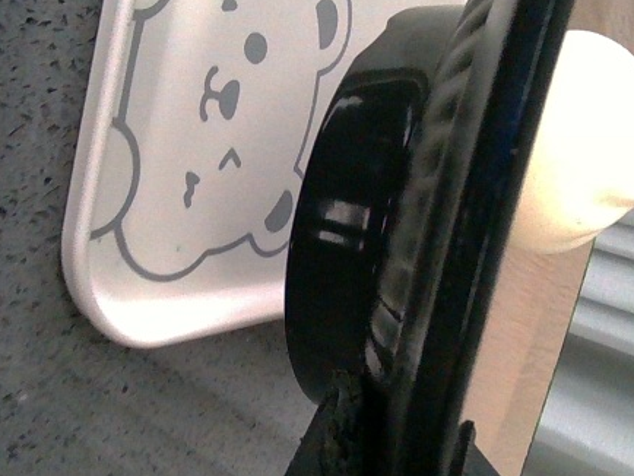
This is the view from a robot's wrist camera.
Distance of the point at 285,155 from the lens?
Roughly 20.5 cm.
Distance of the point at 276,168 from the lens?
Roughly 20.3 cm.
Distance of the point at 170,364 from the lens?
Roughly 19.4 cm.
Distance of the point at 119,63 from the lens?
Roughly 13.1 cm.
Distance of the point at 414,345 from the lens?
Roughly 6.3 cm.
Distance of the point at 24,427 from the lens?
Roughly 14.8 cm.
